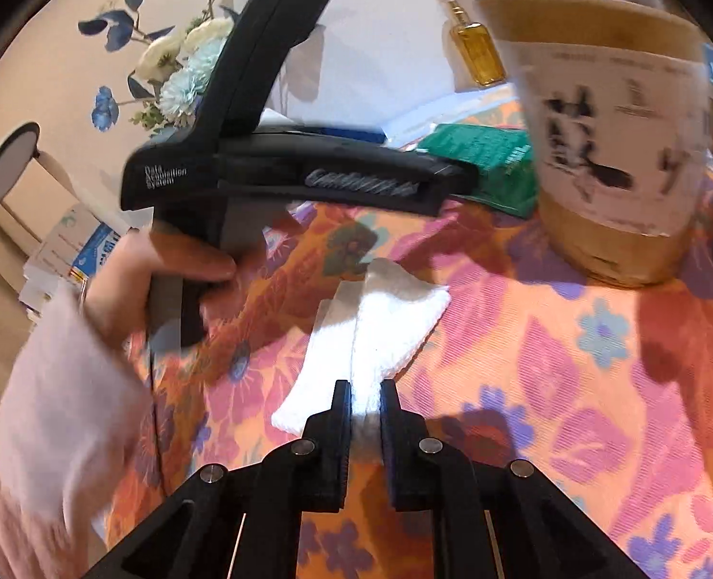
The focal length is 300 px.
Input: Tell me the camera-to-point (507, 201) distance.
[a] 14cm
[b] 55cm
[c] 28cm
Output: [a] 14cm
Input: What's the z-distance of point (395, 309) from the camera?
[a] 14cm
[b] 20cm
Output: [a] 14cm
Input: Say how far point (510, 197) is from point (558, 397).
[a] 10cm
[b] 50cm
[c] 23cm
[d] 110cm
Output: [a] 10cm
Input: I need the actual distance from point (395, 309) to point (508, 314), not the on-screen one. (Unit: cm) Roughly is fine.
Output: 5cm
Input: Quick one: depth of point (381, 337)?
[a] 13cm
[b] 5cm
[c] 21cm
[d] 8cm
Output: [a] 13cm
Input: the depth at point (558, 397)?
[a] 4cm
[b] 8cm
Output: [b] 8cm
